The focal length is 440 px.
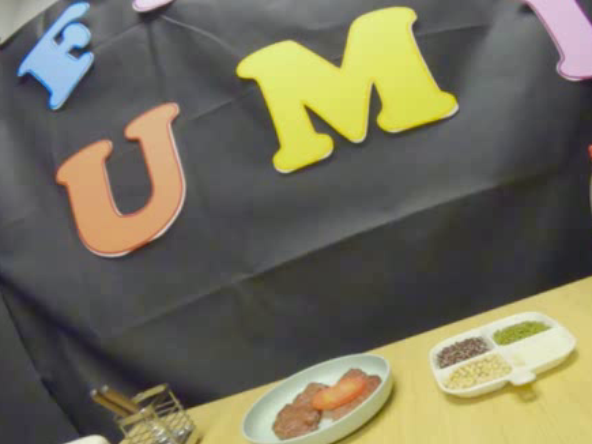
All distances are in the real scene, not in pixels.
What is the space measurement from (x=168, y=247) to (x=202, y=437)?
44.5 centimetres

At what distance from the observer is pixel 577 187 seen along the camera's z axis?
720 mm

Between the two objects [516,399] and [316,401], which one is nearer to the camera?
[516,399]

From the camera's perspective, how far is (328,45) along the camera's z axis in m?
0.844

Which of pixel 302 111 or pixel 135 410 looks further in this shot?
pixel 302 111

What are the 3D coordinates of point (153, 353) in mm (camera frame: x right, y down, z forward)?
(-323, 291, 876)

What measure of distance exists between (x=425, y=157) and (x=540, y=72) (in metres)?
0.317

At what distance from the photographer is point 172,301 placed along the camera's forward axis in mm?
876

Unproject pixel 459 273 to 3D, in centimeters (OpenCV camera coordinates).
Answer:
(30.0, 10.4, 76.6)

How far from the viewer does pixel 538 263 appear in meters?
0.734

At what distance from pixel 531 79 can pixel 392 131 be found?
301 mm

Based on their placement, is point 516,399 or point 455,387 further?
point 455,387

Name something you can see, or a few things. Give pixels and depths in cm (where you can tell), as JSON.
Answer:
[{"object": "pale green dish", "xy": [312, 416], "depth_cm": 46.7}, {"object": "white divided tray", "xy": [505, 354], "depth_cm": 42.3}, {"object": "small wire holder", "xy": [155, 424]}]

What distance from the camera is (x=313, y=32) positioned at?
2.794 ft

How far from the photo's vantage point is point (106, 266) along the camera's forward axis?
2.978 feet

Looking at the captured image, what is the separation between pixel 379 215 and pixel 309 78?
357 millimetres

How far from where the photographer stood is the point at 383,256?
797mm

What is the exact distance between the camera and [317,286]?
820 millimetres
